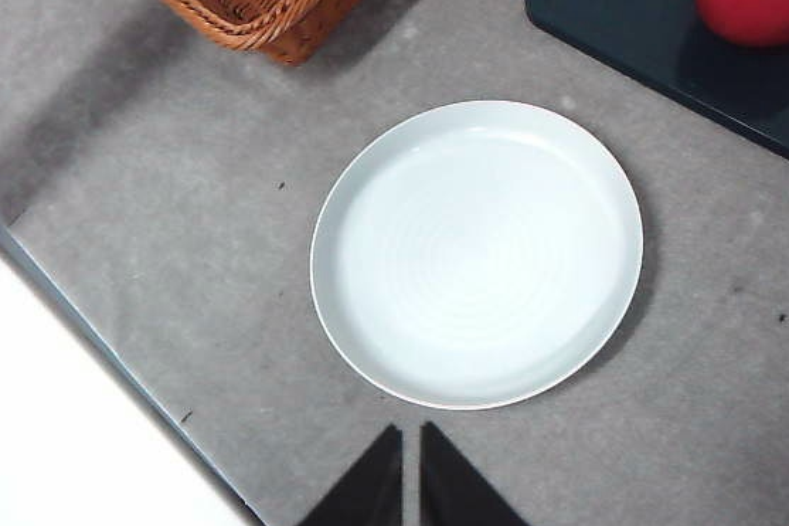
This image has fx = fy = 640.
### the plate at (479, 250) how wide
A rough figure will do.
approx. 185 millimetres

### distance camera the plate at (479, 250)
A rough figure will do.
approx. 368 millimetres

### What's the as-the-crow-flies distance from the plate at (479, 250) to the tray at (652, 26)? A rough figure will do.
approx. 173 millimetres

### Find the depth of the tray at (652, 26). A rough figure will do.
approx. 386 millimetres

